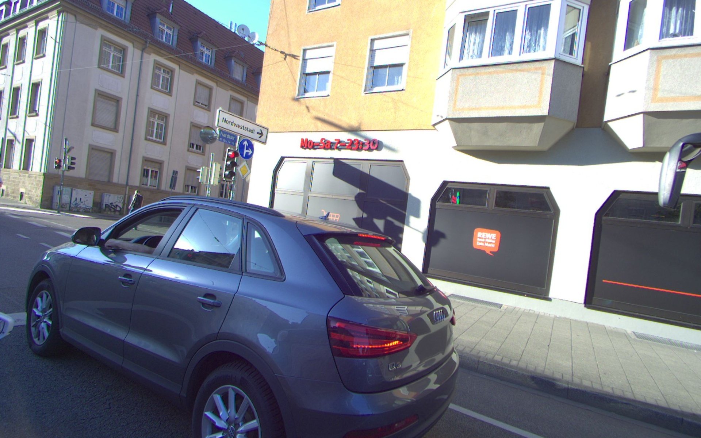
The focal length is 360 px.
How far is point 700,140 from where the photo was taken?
2.64m

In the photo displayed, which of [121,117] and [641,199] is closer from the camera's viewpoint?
[641,199]

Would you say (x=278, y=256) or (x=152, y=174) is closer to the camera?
(x=278, y=256)

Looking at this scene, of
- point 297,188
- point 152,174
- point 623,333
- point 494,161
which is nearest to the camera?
point 623,333

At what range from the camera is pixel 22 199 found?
22.5 m

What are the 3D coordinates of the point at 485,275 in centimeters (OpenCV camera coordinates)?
(326, 111, 881)

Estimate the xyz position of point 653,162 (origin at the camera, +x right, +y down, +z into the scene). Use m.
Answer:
(6.10, -1.28, 7.30)

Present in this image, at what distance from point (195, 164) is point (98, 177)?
701 centimetres

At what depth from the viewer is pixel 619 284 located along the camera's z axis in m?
7.52

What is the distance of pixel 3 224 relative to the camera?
12182 mm

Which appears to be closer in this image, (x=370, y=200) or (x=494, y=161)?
(x=494, y=161)

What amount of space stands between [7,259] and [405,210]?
875 centimetres

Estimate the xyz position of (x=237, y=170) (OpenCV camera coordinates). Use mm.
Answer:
(-3278, -1615, 10339)

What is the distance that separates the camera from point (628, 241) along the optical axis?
748 centimetres

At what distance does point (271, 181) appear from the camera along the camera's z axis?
40.3 feet

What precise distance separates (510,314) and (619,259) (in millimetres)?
2532

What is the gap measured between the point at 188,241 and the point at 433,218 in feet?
25.0

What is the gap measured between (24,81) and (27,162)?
5.13m

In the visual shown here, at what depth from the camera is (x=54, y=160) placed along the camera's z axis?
21.3 metres

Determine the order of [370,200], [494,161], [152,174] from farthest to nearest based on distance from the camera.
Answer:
[152,174]
[370,200]
[494,161]

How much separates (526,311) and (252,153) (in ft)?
27.4

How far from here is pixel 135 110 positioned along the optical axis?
24623mm

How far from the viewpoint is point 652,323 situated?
23.5ft
